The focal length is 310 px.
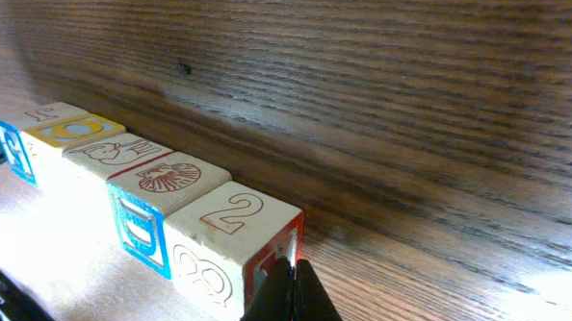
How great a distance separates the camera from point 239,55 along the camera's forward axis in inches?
3.71

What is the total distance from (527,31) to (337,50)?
0.125ft

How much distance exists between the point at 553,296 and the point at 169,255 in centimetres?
10.0

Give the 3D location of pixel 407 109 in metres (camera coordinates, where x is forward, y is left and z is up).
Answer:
(0.073, -0.029, 0.012)

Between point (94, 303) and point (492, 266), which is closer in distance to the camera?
point (492, 266)

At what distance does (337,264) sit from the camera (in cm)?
10.2

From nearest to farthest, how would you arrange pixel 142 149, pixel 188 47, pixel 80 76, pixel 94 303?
pixel 188 47, pixel 142 149, pixel 80 76, pixel 94 303

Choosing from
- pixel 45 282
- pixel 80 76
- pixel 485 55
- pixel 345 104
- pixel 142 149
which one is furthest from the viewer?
pixel 45 282

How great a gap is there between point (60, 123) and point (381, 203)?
0.141 meters

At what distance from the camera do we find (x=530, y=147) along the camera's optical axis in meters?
0.062

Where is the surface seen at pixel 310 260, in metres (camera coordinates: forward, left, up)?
(0.108, -0.009, -0.035)

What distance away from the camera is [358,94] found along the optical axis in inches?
3.09

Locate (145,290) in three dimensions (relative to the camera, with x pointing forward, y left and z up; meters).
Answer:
(0.200, 0.089, -0.083)

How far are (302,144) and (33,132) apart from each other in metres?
0.116

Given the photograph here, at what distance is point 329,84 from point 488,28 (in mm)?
36

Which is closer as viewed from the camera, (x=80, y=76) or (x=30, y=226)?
(x=80, y=76)

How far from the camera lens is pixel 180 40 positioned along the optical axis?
0.105 metres

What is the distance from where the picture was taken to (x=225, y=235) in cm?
8.6

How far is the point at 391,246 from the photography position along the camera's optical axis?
0.089 metres

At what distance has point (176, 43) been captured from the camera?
0.350 feet

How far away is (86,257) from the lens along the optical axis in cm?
24.1

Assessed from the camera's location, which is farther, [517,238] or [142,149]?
[142,149]

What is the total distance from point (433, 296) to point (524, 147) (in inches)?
1.89
